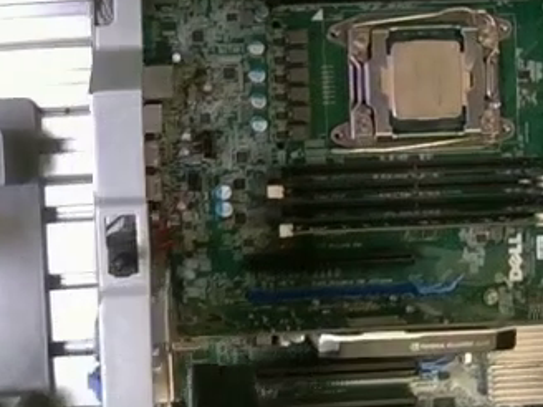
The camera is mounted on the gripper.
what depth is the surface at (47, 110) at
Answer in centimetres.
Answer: 36.2 centimetres.
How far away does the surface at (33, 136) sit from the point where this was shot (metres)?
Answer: 0.358 metres.
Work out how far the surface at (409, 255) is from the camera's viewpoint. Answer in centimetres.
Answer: 36.9 centimetres.
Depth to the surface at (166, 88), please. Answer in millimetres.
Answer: 325 millimetres.
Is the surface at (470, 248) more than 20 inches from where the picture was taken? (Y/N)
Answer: N.
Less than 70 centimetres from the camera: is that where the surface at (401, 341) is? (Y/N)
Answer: Y.
